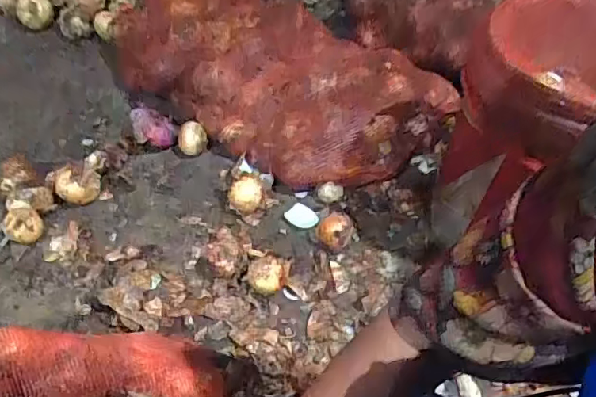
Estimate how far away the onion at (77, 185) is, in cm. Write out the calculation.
Opposite edges: (52, 184), (101, 184)
Real size ~ 9.2 cm
Size in pixels = 101 - 52 = 49 px
Focal length ~ 510 px
Depth = focal length * real size / size in pixels = 510 * 9.2 / 49 = 95.8 cm
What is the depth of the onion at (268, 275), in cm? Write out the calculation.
Opposite edges: (246, 275), (285, 275)
Real size ~ 6.6 cm
Size in pixels = 285 - 246 = 39 px
Depth = focal length * real size / size in pixels = 510 * 6.6 / 39 = 86.3 cm
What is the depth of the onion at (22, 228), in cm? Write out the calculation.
Opposite edges: (1, 225), (44, 225)
Real size ~ 7.8 cm
Size in pixels = 44 - 1 = 43 px
Depth = focal length * real size / size in pixels = 510 * 7.8 / 43 = 92.5 cm
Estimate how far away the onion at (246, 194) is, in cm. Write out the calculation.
Opposite edges: (246, 174), (246, 214)
Real size ~ 7.6 cm
Size in pixels = 214 - 174 = 40 px
Depth = focal length * real size / size in pixels = 510 * 7.6 / 40 = 96.9 cm
